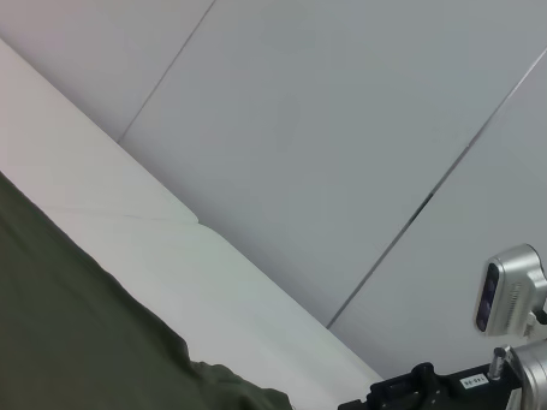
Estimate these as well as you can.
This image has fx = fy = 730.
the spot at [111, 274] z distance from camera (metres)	0.580
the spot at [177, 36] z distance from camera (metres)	0.963
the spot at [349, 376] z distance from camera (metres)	0.756
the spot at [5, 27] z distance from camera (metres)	1.048
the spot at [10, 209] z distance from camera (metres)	0.584
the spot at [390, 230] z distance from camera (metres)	0.859
